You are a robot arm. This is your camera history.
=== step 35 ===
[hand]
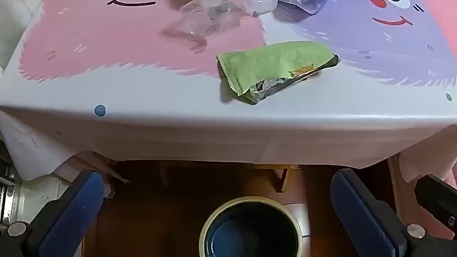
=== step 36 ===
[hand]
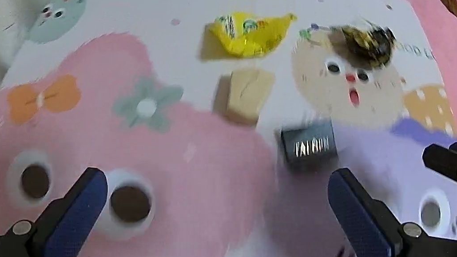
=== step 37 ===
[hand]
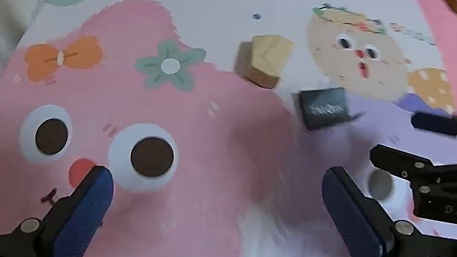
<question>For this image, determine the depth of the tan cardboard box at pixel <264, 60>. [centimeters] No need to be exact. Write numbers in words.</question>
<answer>Twenty-eight centimetres.</answer>
